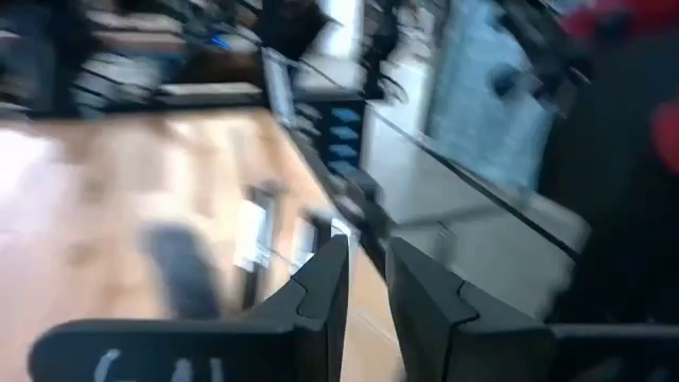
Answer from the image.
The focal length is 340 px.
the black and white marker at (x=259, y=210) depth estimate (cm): 21
